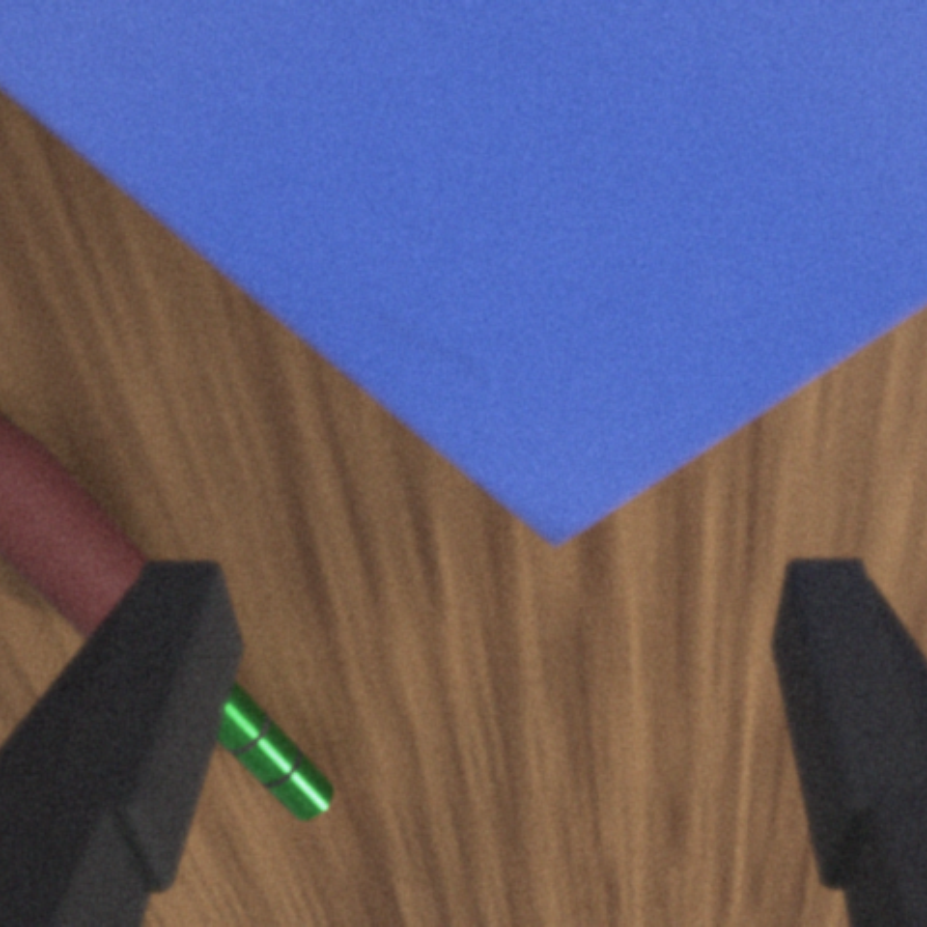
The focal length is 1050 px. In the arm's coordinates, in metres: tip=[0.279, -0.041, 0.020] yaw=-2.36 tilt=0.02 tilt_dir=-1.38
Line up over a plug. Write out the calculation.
Plug: at (91, 570)
Where the gripper would land: (514, 381)
Gap right in the image: about -0.044 m
Gap up in the image: about -0.017 m
Image right, in the arm's axes = (cos(yaw), sin(yaw)) = (cos(-2.36), sin(-2.36)) = (-0.710, -0.704)
Image up, in the arm's axes = (-sin(yaw), cos(yaw)) = (0.704, -0.710)
Move = gap right * image right + gap up * image up = -0.044 * (-0.710, -0.704) + (-0.017) * (0.704, -0.710) = (0.019, 0.043) m
New position = tip + move = (0.279, -0.041) + (0.019, 0.043) = (0.298, 0.002) m
Distance to move = sqrt(0.019^2 + 0.043^2) = 0.047 m
Lined up already (within 0.02 m)? 0.047 >= 0.02, so no
